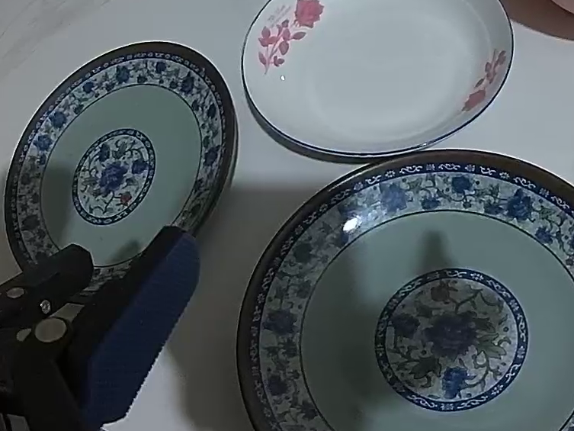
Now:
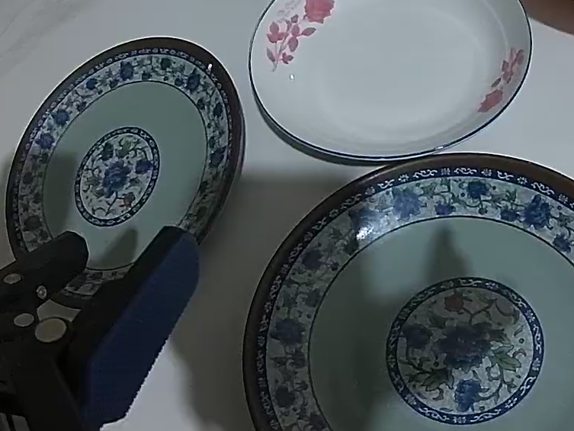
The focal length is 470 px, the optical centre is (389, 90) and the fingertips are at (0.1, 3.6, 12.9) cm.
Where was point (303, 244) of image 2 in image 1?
[294, 238]
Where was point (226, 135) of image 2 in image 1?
[219, 135]
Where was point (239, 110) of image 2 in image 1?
[232, 111]
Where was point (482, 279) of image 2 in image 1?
[467, 270]
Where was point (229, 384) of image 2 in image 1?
[222, 374]
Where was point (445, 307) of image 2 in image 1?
[431, 297]
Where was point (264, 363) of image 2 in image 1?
[257, 352]
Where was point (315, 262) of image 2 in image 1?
[306, 255]
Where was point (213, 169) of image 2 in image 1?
[207, 168]
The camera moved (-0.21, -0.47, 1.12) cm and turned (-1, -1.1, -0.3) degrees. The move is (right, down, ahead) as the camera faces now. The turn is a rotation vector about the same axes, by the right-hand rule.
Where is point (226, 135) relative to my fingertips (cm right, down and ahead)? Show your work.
Match in image 1: (219, 135)
Lens distortion: small
With the camera's turn undone = (219, 135) rotated by (1, 1.1, 0.3) degrees = (229, 126)
Parallax in y = 126 - 135 = -9 px, too small to triangulate
Estimated depth ~ 26.3 cm
Right of the camera ~ -9.6 cm
Down from the camera ~ 2.6 cm
Offset = (right, down, depth) - fingertips = (-9.6, 2.6, 26.3) - (0.1, 3.6, 12.9) = (-9.7, -1.0, 13.4) cm
Would the fingertips close on that exact spot? no
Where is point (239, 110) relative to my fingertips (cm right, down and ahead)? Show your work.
Match in image 1: (232, 111)
Lens distortion: small
With the camera's turn undone = (232, 111) rotated by (1, 1.1, 0.3) degrees = (242, 102)
Parallax in y = 102 - 110 = -8 px, too small to triangulate
Estimated depth ~ 26.5 cm
Right of the camera ~ -8.8 cm
Down from the camera ~ 1.1 cm
Offset = (right, down, depth) - fingertips = (-8.8, 1.1, 26.5) - (0.1, 3.6, 12.9) = (-8.9, -2.5, 13.6) cm
Would the fingertips close on that exact spot? no
